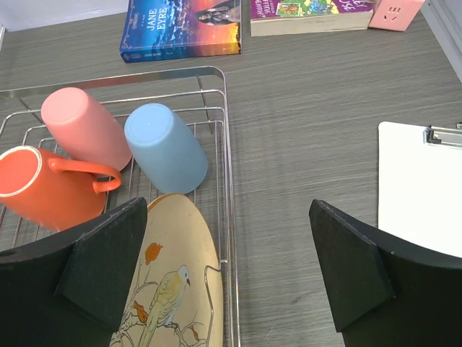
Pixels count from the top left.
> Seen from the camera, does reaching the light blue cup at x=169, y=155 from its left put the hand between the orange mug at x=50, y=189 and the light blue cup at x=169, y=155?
yes
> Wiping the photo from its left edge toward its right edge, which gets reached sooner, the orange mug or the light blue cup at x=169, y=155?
the orange mug
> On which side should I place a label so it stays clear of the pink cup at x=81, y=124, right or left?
right
